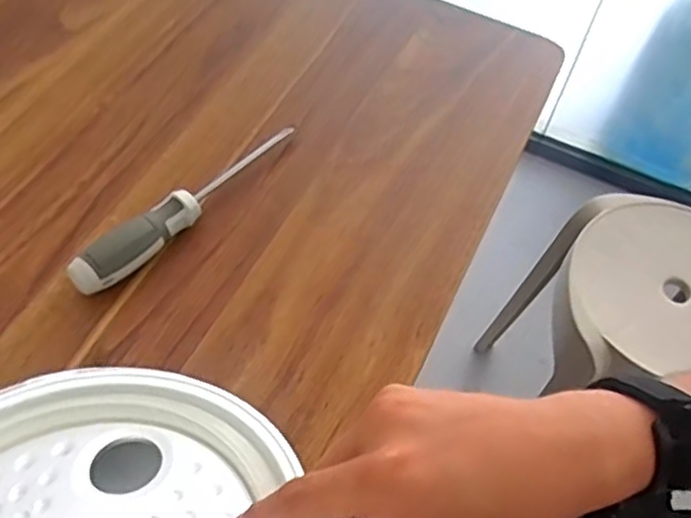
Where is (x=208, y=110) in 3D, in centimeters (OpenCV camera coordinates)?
(-10.3, -11.2, 52.2)

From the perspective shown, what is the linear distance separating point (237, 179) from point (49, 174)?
0.413 feet

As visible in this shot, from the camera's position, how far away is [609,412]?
289 millimetres

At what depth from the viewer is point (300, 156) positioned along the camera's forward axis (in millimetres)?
492

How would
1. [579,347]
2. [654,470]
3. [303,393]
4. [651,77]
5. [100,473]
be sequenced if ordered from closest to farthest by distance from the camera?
[654,470] → [100,473] → [303,393] → [579,347] → [651,77]

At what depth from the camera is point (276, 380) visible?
398 millimetres

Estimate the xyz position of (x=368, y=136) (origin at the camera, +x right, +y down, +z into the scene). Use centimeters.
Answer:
(1.7, -9.1, 51.6)

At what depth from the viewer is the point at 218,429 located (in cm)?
34.3

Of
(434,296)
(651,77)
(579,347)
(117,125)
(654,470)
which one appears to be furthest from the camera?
(651,77)

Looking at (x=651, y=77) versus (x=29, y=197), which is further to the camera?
(x=651, y=77)

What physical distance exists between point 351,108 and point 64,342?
0.268 metres

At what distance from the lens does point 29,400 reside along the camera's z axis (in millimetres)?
351

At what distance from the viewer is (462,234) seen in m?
0.464

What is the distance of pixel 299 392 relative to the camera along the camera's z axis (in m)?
0.395

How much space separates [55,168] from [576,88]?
4.905 feet

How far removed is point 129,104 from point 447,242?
257 mm

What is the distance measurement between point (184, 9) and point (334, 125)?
0.186 metres

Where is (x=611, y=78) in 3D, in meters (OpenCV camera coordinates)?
(0.631, -0.429, 1.643)

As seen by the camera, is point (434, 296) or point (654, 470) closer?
point (654, 470)

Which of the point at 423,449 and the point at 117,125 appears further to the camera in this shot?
the point at 117,125

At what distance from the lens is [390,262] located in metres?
0.449

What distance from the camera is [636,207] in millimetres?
831

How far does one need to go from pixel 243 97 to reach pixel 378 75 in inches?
4.34
